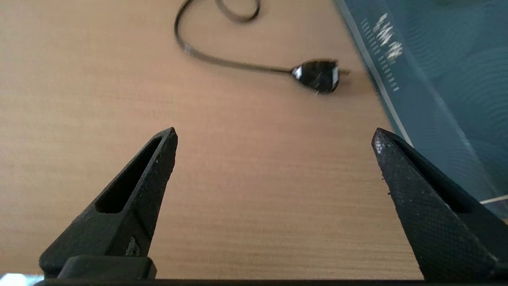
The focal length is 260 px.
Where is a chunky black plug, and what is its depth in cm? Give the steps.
Position in the image: (318, 72)
Edges: (306, 62), (336, 86)
Size in pixels = sqrt((336 - 306)**2 + (86 - 62)**2) = 38 px
Actual size ~ 4.0 cm
Distance = focal length * actual size / size in pixels = 260 * 4.0 / 38 = 27.4 cm
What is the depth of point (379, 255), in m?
0.216
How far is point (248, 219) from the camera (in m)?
0.214
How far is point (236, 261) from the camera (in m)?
0.199
